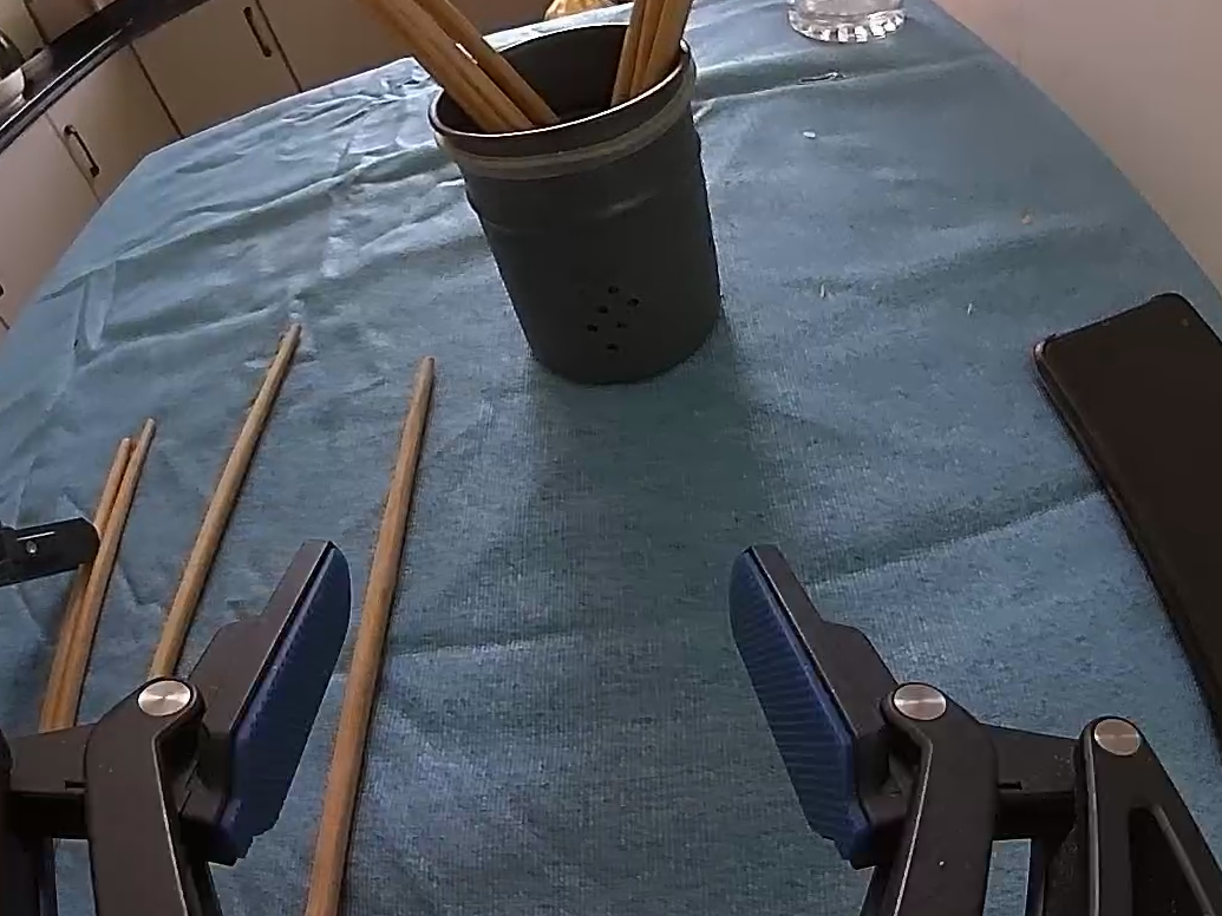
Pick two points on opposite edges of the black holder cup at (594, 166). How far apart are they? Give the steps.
Real span ~ 12.4 cm
Edges: (537, 36), (681, 361)
Span in the image = sqrt((681 - 537)**2 + (361 - 36)**2) = 355 px
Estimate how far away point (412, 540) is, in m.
0.226
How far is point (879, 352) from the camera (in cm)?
22.5
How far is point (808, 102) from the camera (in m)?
0.348
